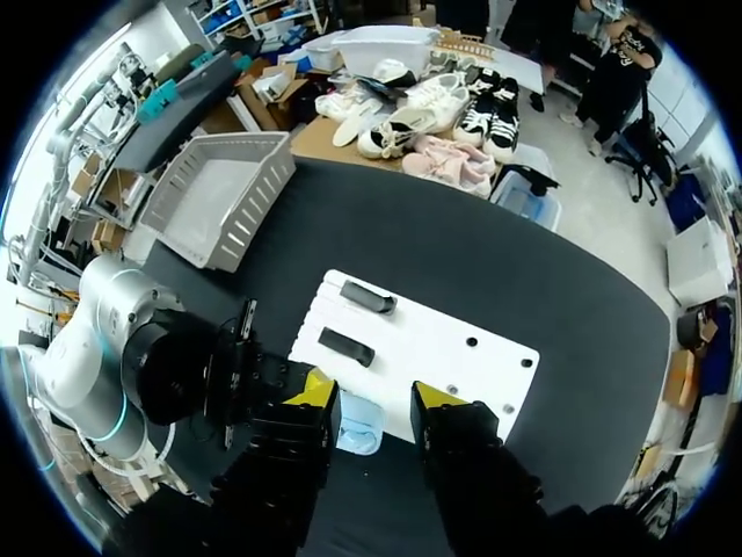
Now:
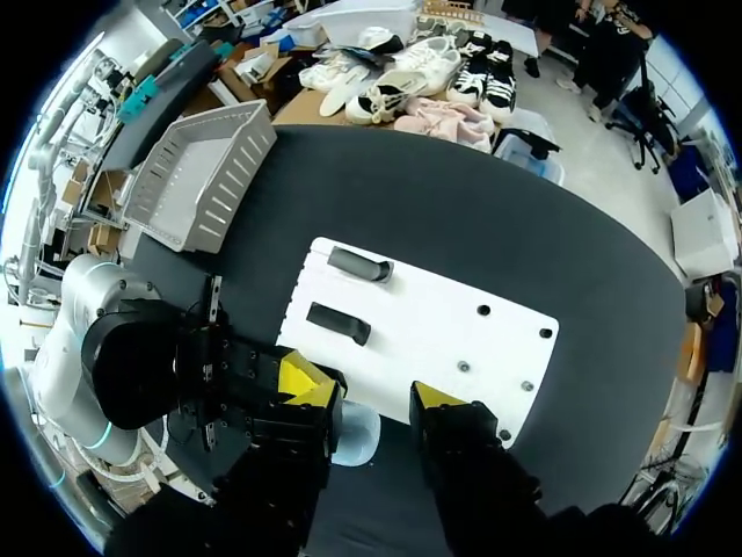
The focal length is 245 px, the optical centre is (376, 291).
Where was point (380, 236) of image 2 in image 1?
[386, 270]
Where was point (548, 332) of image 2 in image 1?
[529, 362]
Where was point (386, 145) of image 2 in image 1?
[394, 188]
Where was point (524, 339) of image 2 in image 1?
[507, 367]
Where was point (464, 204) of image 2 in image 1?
[461, 248]
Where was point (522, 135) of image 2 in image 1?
[522, 171]
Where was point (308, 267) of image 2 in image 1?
[321, 295]
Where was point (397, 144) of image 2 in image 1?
[404, 188]
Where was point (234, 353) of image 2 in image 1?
[265, 365]
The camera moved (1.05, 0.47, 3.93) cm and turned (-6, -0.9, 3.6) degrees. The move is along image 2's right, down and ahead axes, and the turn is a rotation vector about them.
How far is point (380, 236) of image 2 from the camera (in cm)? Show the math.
Match in image 1: (386, 270)
Lens distortion: small
With the camera's turn undone = (386, 270) rotated by (6, 0.9, -3.6) degrees = (388, 243)
Parallax in x = 388 - 380 = 8 px, too small to triangulate
Depth by eye: about 27.0 cm
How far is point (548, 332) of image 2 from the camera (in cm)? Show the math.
Match in image 1: (529, 362)
Lens distortion: too large to triangulate
Depth by eye: about 21.4 cm
